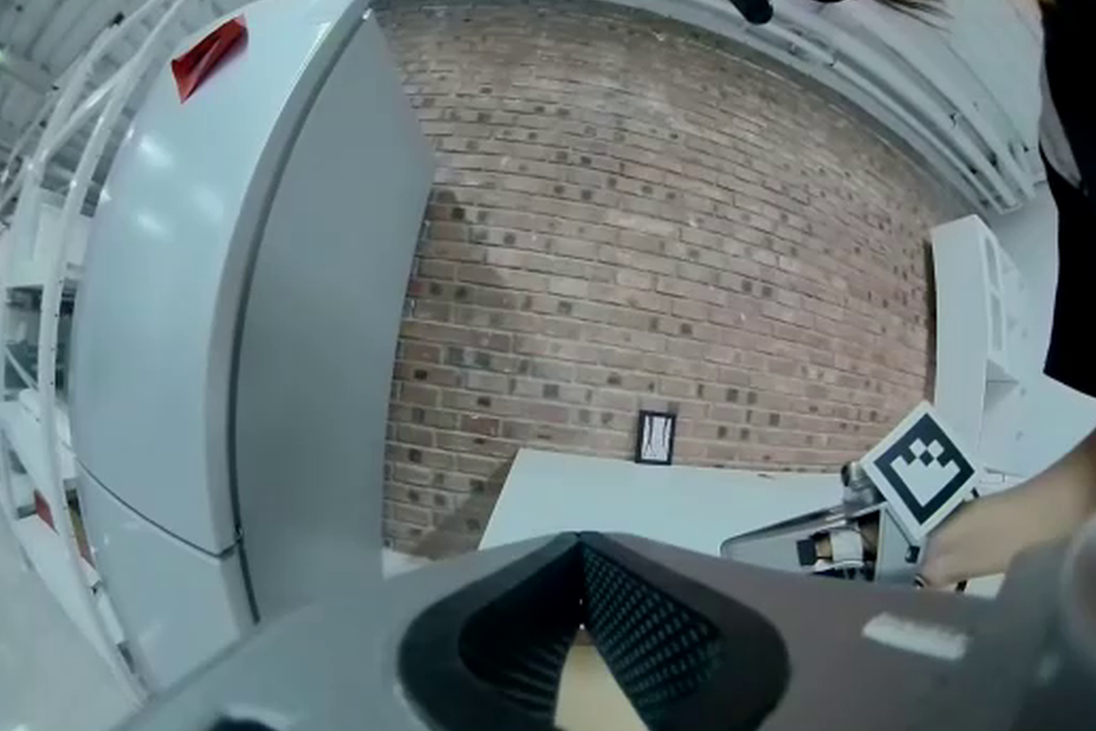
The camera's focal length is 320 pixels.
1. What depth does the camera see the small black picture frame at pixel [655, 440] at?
about 87.3 centimetres
